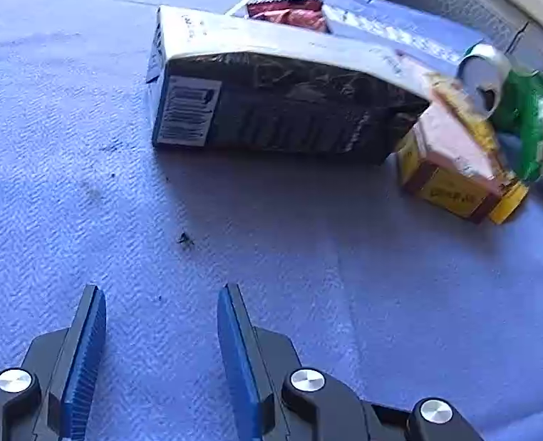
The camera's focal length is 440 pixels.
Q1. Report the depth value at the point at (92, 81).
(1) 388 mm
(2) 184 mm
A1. (2) 184 mm

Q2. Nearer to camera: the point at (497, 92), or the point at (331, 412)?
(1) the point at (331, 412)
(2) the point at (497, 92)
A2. (1) the point at (331, 412)

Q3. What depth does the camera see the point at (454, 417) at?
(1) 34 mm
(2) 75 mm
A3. (2) 75 mm

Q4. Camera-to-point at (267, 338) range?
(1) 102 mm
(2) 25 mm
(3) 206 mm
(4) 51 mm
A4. (1) 102 mm

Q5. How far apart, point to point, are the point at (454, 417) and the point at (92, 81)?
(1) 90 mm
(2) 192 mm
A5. (2) 192 mm

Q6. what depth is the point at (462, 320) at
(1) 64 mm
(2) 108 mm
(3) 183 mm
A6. (3) 183 mm

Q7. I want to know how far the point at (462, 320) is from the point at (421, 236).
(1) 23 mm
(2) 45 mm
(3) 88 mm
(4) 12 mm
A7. (2) 45 mm

